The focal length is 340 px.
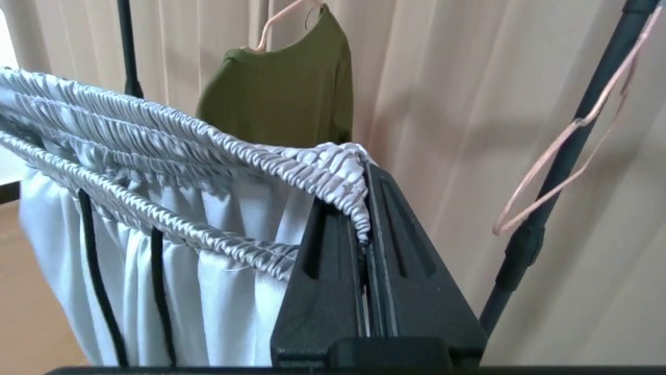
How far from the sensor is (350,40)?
1.909 ft

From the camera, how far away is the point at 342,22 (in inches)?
22.94

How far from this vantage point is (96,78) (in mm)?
825

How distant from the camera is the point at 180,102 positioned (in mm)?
770
